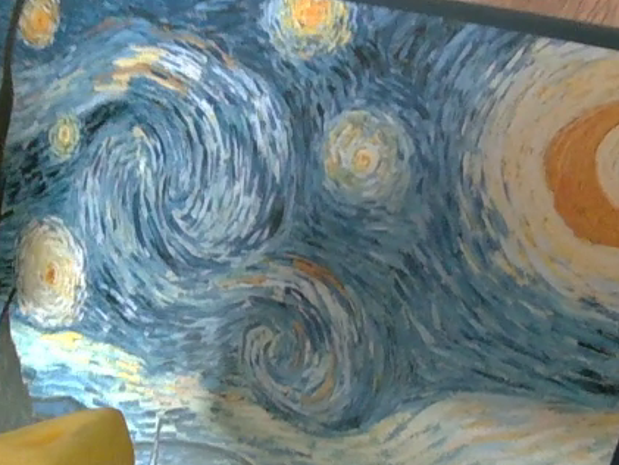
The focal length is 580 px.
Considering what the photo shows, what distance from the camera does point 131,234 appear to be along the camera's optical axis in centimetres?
11.4

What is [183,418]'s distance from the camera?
0.11 meters

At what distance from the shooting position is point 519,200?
0.08 m

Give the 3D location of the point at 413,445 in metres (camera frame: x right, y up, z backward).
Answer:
(0.016, -0.032, -0.085)

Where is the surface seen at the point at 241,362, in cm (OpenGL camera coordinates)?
(-1.1, -2.2, -10.1)

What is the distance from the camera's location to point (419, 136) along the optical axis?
3.30 inches

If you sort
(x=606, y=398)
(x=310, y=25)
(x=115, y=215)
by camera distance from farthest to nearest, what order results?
(x=115, y=215) → (x=310, y=25) → (x=606, y=398)

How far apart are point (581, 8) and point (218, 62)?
10.4cm

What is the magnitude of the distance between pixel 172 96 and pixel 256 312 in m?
0.04

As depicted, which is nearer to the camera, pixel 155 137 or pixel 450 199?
pixel 450 199

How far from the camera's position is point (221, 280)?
10.3 cm

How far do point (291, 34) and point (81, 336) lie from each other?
74 millimetres

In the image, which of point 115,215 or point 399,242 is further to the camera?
point 115,215

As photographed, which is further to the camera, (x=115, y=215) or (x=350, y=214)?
(x=115, y=215)

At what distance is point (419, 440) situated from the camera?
85 mm

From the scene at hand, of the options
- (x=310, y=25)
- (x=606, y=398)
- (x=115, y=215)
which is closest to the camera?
(x=606, y=398)

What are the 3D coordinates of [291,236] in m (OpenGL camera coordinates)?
(-0.003, -0.001, -0.096)

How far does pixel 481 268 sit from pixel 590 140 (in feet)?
0.07

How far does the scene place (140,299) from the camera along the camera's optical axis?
0.372 feet

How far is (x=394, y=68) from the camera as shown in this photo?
8.5cm

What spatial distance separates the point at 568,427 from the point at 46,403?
10.4 centimetres

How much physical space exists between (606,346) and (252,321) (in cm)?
5.6

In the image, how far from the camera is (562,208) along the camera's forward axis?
0.244 feet
